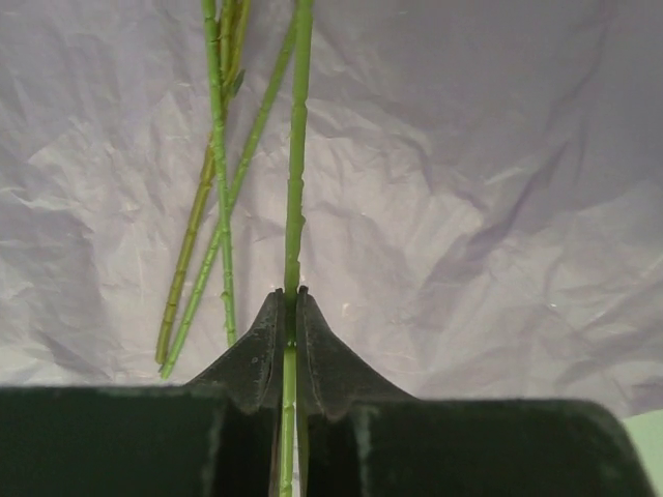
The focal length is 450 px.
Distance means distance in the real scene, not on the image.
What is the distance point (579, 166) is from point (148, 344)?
0.776 feet

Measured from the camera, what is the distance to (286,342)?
103 millimetres

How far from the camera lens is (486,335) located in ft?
0.766

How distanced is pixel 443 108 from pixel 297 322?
13.6 centimetres

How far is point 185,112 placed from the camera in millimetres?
208

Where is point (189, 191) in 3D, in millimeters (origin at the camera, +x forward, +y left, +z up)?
(223, 73, 29)

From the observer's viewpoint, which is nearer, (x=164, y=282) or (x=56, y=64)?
(x=56, y=64)

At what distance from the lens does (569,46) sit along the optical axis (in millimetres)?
188

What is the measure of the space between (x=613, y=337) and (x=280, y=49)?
0.636ft

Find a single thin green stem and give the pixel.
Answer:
(297, 176)

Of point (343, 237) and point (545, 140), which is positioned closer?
point (545, 140)

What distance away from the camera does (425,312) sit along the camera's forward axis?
0.242m

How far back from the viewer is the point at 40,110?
203mm

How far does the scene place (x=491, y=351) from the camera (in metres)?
0.234

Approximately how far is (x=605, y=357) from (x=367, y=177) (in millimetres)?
134

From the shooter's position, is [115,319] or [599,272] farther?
[115,319]

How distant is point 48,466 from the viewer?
0.092ft

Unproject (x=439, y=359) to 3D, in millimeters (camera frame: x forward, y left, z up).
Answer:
(248, -58, -61)
